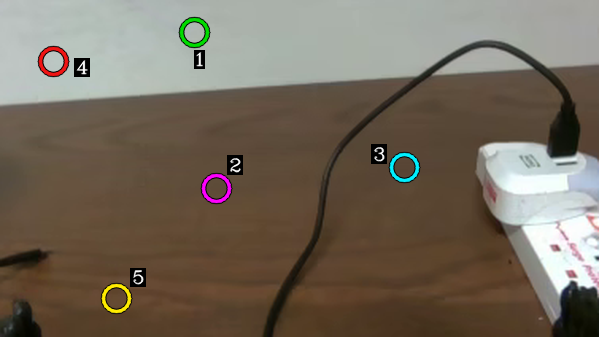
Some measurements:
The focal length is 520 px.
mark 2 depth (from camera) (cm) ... 44.6
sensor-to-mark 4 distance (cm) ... 60.9
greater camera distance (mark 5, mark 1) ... mark 1
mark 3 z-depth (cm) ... 44.7
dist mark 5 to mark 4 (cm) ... 38.5
